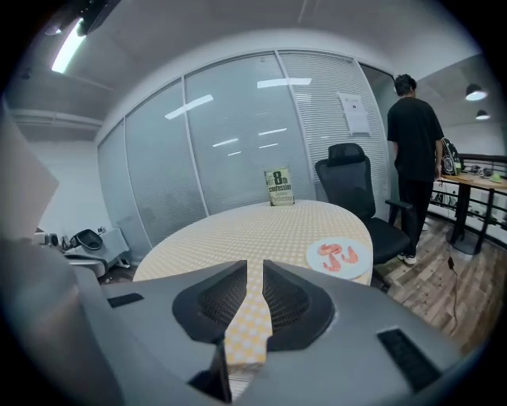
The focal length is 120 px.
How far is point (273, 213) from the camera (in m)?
0.69
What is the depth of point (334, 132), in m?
0.96
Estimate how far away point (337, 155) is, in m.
0.81
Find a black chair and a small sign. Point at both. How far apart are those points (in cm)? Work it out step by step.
Black chair: pixel (348, 178), depth ~ 83.5 cm
Small sign: pixel (278, 188), depth ~ 78.5 cm
Difference across the image ~ 63.1 cm
Depth difference = 83.5 - 78.5 = 5.0 cm
Straight-line distance = sqrt(difference across the image**2 + depth difference**2) = sqrt(63.1**2 + 5.0**2) = 63.3 cm
